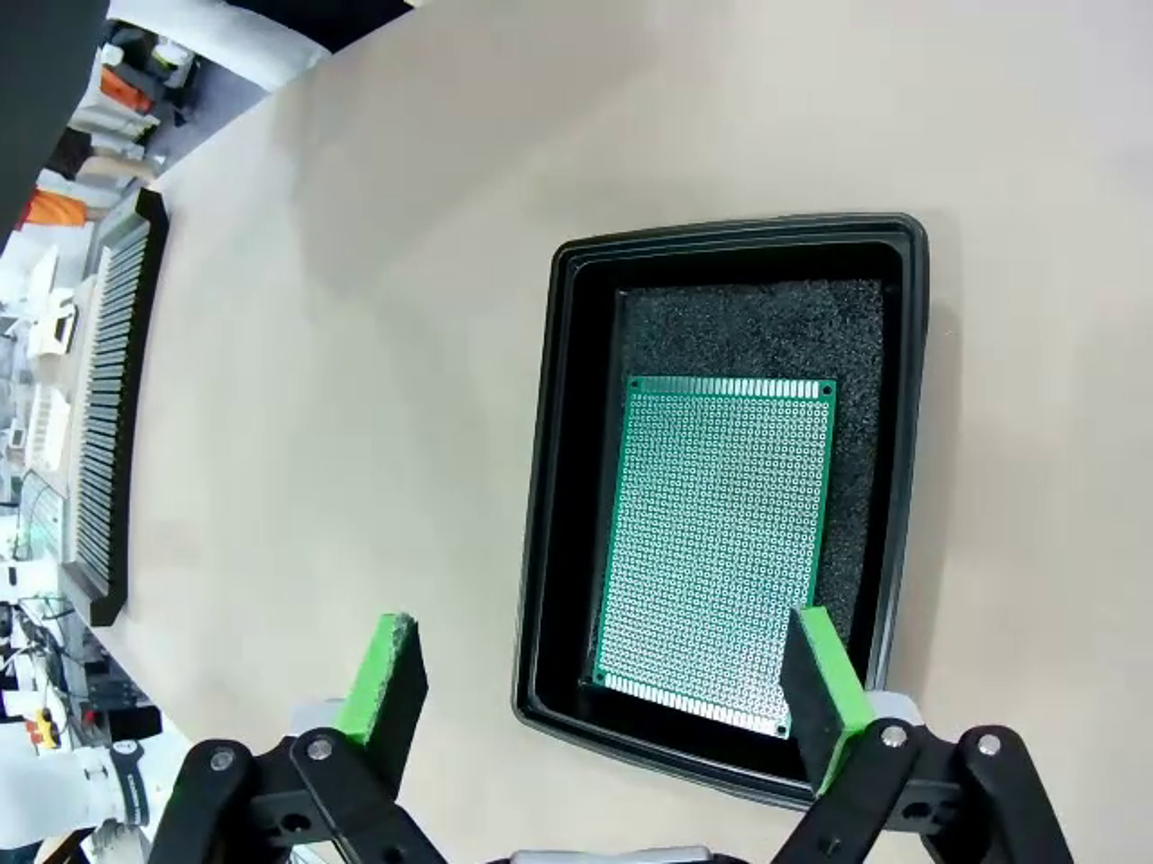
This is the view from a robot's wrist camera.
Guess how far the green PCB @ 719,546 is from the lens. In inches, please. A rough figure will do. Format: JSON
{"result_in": 9}
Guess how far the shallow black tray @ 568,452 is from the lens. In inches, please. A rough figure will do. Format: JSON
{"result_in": 10}
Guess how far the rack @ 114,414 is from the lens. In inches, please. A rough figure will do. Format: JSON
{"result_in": 22}
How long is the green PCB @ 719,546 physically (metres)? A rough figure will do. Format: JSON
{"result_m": 0.12}
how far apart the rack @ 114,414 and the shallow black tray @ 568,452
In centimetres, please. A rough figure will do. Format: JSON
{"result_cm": 60}
